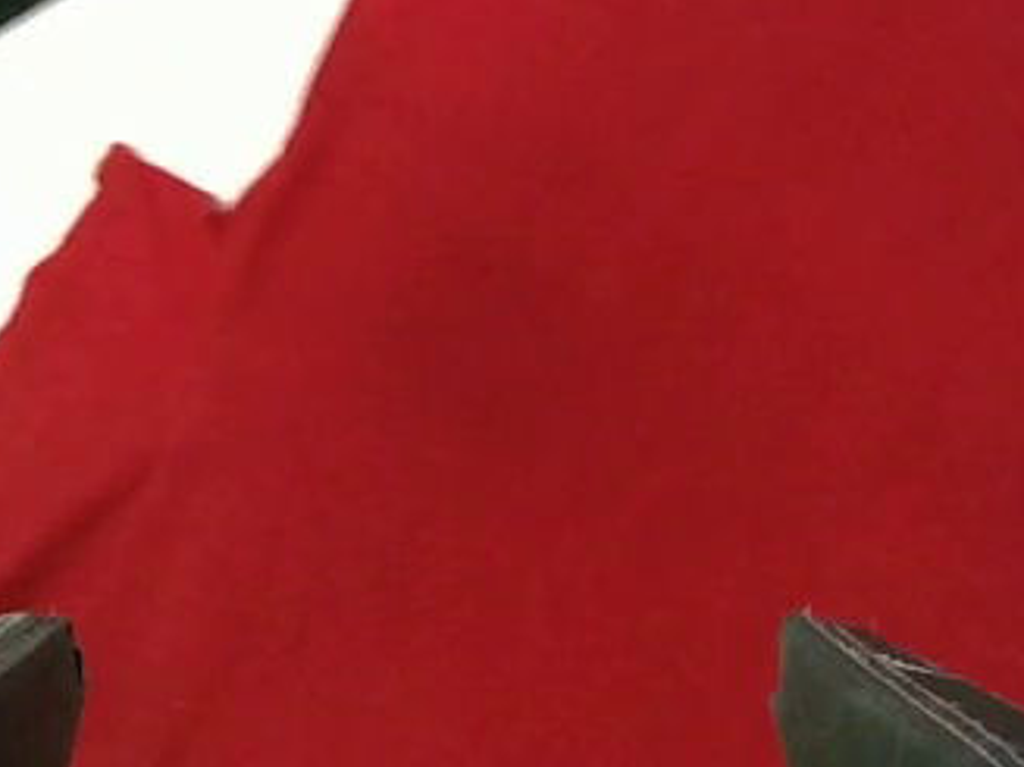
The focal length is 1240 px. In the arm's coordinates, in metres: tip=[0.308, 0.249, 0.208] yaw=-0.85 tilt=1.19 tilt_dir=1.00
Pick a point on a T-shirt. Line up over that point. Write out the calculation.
T-shirt: pixel (856, 176)
Going straight down, the gripper lands at: (865, 666)
Gap right in the image ≈ 0.008 m
Gap up in the image ≈ 0.135 m
Image right, in the arm's axes = (cos(yaw), sin(yaw)) = (cos(-0.85), sin(-0.85)) = (0.660, -0.751)
Image up, in the arm's axes = (-sin(yaw), cos(yaw)) = (0.751, 0.660)
Move = gap right × image right + gap up × image up = 0.008 × (0.660, -0.751) + 0.135 × (0.751, 0.660) = (0.107, 0.083) m
Target = tip + move = (0.308, 0.249) + (0.107, 0.083) = (0.415, 0.332) m
Length of the move = √(0.107² + 0.083²) = 0.135 m
Already lined up (within 0.02 m)? 0.135 ≥ 0.02, so no
